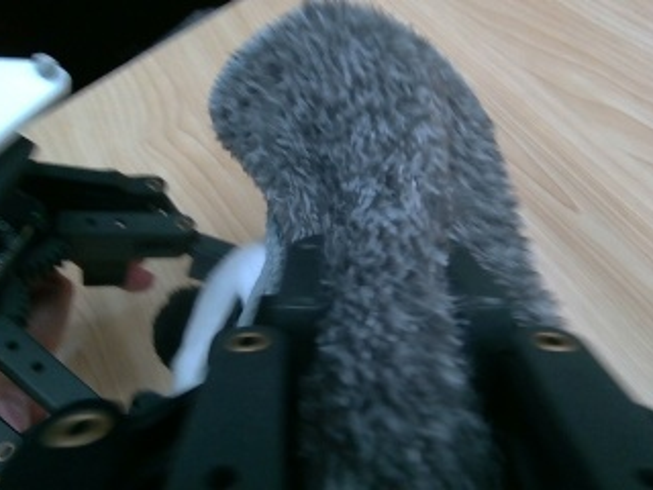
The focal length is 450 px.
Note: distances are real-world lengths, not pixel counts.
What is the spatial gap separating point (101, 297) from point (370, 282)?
0.247 meters

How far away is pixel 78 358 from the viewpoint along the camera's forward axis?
26.4 centimetres

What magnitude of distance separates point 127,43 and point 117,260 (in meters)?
0.348

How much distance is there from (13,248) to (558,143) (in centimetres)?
27.0

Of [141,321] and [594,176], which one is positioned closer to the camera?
[594,176]

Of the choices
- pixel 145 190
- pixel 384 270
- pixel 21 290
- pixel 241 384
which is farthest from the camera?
pixel 145 190

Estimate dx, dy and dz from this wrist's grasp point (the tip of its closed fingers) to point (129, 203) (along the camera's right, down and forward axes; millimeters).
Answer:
(-96, -24, 79)

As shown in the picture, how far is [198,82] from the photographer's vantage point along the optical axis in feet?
1.115

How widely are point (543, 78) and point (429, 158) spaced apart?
23.1cm

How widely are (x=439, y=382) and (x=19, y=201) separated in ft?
0.531

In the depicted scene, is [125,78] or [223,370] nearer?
[223,370]

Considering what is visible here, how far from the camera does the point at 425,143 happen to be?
95mm

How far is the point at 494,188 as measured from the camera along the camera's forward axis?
0.423ft

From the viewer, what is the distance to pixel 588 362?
65 millimetres

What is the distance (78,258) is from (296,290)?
135 millimetres

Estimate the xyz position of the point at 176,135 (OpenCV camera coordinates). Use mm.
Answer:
(-108, -79, 322)

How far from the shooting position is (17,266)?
6.21 inches

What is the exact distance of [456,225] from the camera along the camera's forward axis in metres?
0.113

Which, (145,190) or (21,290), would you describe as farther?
(145,190)

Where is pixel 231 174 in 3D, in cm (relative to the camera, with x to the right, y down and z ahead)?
(-6.3, -4.7, 29.6)

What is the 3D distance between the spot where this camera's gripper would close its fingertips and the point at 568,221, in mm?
171

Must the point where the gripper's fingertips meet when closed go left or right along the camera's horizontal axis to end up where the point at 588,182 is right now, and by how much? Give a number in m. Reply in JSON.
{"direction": "right", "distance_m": 0.133}

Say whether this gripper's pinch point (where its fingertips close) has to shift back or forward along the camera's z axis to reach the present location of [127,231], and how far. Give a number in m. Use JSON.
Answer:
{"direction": "forward", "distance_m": 0.069}

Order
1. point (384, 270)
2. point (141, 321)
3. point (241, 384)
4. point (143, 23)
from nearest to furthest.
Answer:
point (241, 384)
point (384, 270)
point (141, 321)
point (143, 23)

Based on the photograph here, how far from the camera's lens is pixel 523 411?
2.43 inches

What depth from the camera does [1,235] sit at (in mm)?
156

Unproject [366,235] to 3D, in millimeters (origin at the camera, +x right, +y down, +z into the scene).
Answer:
(8, -2, 87)
